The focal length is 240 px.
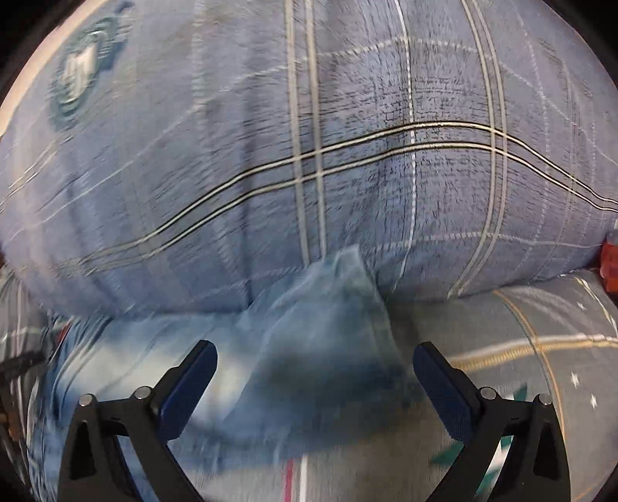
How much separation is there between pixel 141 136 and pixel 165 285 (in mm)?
158

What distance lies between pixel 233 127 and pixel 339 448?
9.41 inches

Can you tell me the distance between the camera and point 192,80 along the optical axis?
0.116 m

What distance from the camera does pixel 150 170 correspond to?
15.8 centimetres

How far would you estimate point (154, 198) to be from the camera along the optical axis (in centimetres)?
17.3

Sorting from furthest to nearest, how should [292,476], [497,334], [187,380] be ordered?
[497,334], [292,476], [187,380]

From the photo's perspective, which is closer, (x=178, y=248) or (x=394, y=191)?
(x=394, y=191)

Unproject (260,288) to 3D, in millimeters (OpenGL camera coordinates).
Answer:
(-51, -18, -228)

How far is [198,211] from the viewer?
0.583 feet

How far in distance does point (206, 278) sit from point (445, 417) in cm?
22.3

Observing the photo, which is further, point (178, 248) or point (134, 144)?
point (178, 248)

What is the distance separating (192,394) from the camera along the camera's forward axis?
8.0 centimetres

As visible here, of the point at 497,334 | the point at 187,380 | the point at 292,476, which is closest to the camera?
the point at 187,380

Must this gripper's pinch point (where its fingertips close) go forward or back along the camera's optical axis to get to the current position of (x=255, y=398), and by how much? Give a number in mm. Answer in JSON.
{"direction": "forward", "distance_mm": 40}

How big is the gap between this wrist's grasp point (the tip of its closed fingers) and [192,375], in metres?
0.069

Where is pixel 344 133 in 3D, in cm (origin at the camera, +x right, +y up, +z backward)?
(2.0, 8.7, -13.6)

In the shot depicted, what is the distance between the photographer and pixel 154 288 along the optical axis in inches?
9.08

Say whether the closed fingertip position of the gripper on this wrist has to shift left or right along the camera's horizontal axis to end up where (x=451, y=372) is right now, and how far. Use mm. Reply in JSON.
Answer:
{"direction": "right", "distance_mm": 55}

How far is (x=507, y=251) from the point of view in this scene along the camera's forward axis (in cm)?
18.2

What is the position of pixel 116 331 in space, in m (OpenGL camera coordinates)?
(-0.261, -0.081, -0.230)

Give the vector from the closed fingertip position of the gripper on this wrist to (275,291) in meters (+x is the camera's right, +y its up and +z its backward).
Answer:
(-0.036, 0.016, -0.093)

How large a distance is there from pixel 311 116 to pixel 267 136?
0.033 m

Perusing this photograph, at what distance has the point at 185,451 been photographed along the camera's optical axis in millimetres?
135

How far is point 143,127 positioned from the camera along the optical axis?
13.6 centimetres

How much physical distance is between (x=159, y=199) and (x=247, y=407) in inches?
7.52

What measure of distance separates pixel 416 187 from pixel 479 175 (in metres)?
0.058
